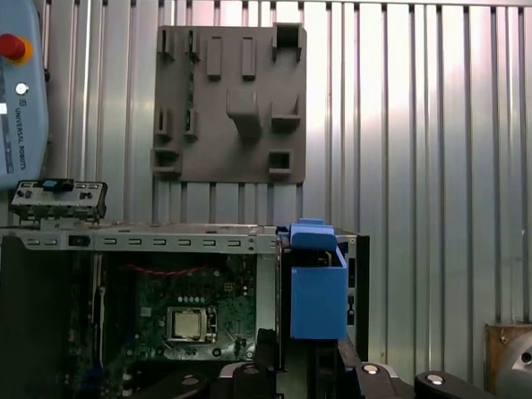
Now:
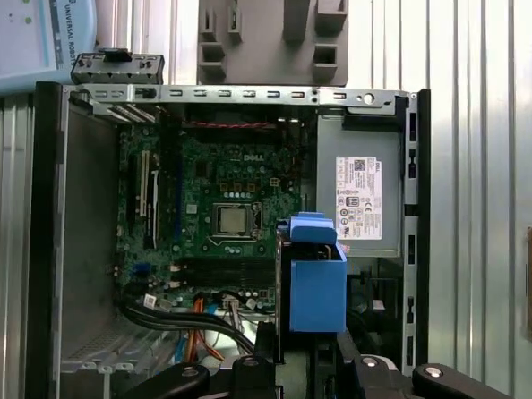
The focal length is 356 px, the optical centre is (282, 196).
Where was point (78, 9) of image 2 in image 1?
[29, 112]
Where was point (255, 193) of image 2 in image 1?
[210, 297]
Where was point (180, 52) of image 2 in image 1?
[136, 147]
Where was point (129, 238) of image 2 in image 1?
[81, 343]
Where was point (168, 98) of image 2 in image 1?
[102, 247]
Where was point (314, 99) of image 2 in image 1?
[251, 248]
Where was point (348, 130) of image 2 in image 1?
hidden
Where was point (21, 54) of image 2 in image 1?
out of view
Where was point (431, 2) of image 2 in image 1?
[389, 96]
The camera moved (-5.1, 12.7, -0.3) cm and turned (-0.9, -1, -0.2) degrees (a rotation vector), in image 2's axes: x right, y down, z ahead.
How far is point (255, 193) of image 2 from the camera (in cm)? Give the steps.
In image 1: (210, 297)
Lens distortion: small
Corrected for the turn = (210, 297) rotated by (0.9, 1, 0.2) degrees = (216, 290)
Disparity in y = 290 − 193 = 97 px
Pixels from centre = 290 − 196 = 94 px
Depth = (focal length × move down − pixels from centre × move ahead) / disparity = (356 × 12.7 − 94 × (-0.3)) / 97 = (4521.2 − (-28.2)) / 97 = 4549.4 / 97 = 46.9 cm
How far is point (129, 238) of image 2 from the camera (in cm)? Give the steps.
In image 1: (81, 343)
Lens distortion: small
Corrected for the turn = (81, 343) rotated by (0.9, 1, 0.2) degrees = (90, 334)
Disparity in y = 334 − 238 = 96 px
Pixels from centre = 334 − 196 = 138 px
Depth = (focal length × move down − pixels from centre × move ahead) / disparity = (356 × 12.7 − 138 × (-0.3)) / 96 = (4521.2 − (-41.4)) / 96 = 4562.6 / 96 = 47.5 cm
